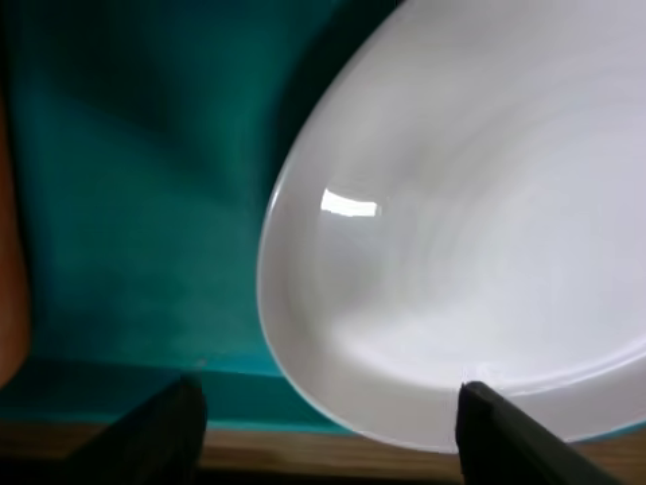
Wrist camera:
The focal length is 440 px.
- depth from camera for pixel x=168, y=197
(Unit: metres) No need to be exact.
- 0.12 m
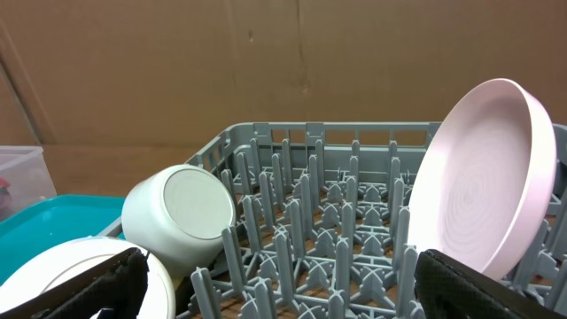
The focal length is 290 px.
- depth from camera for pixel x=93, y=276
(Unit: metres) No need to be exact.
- 0.07 m
